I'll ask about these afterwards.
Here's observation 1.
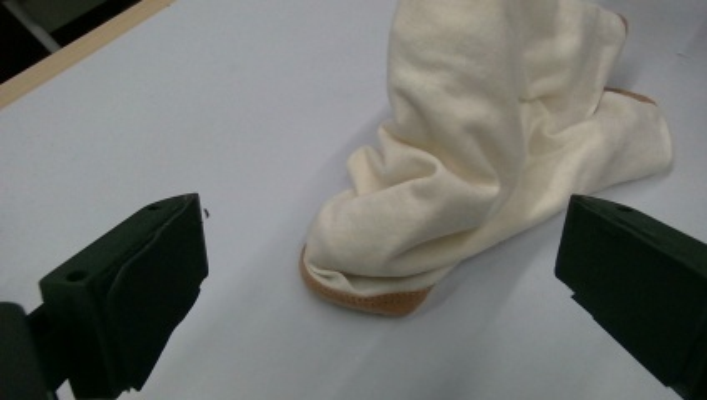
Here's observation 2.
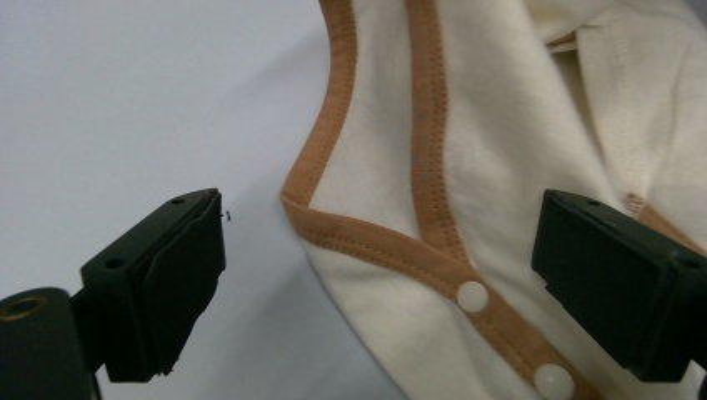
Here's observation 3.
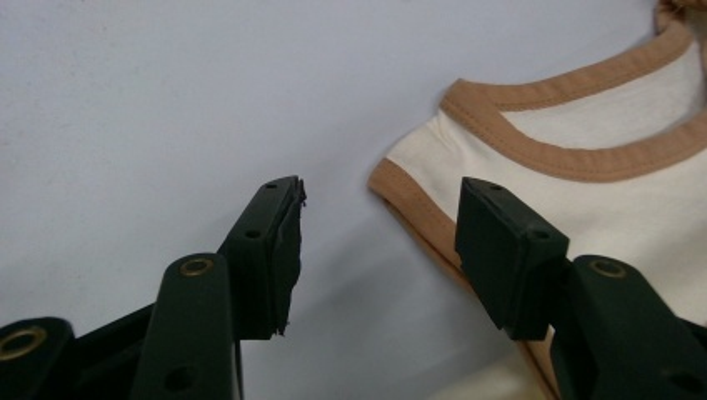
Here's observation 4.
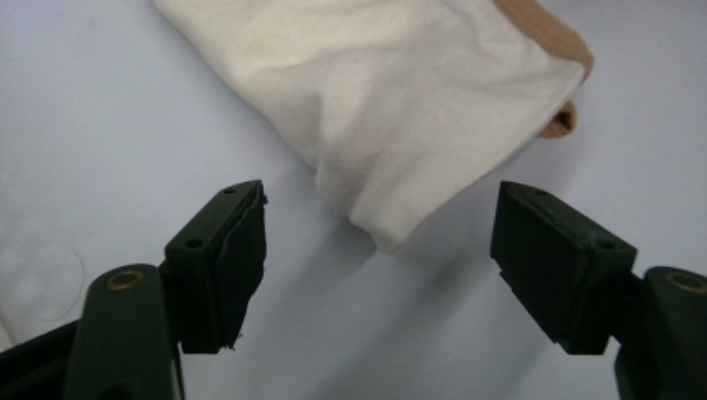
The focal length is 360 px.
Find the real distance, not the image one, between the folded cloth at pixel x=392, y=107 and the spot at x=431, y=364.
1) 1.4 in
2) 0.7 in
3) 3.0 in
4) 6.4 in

3

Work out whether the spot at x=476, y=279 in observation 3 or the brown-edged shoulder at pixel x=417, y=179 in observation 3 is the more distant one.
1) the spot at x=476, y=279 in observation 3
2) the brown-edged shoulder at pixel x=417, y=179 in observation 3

2

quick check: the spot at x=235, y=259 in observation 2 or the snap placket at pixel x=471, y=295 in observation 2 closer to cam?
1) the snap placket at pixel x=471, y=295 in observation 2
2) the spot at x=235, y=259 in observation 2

1

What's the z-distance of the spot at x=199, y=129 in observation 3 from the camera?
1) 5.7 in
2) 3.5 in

1

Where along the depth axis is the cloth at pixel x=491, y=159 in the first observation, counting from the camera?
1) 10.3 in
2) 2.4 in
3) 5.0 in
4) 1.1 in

3

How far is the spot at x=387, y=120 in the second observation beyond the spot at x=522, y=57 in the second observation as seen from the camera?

1.0 in

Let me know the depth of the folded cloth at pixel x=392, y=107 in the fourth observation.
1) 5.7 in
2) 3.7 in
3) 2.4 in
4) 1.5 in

2

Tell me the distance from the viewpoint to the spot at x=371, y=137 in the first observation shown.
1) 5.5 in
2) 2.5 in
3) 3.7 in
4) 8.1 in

4

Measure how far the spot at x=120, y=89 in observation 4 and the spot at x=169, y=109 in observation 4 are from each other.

1.0 in

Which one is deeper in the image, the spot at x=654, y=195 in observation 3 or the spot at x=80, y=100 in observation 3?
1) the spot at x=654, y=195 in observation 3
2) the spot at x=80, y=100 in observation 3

2

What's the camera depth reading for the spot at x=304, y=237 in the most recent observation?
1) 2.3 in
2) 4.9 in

2

